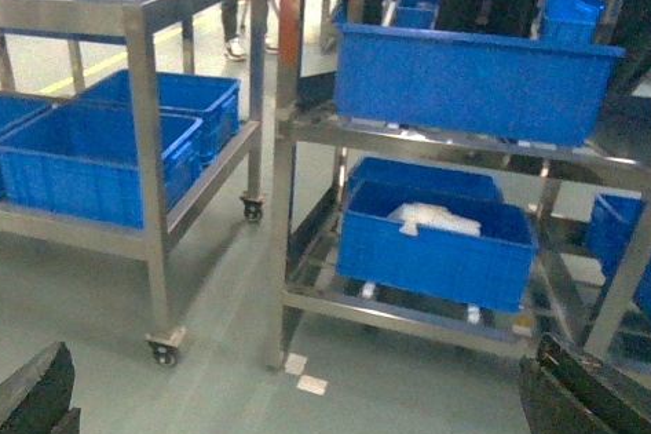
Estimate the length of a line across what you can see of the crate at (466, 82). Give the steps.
Physical size ≈ 46.1 cm
Edge pixels: (338, 68), (601, 97)
Apparent size = √((601 − 338)² + (97 − 68)²) = 265 px
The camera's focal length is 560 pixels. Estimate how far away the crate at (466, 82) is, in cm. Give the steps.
Depth = focal length × physical size / apparent size = 560 × 46.1 / 265 = 97.4 cm
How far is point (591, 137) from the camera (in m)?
1.19
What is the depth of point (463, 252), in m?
1.24
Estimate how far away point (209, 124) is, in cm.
155.9
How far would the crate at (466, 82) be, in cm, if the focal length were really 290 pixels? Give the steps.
Depth = focal length × physical size / apparent size = 290 × 46.1 / 265 = 50.4 cm
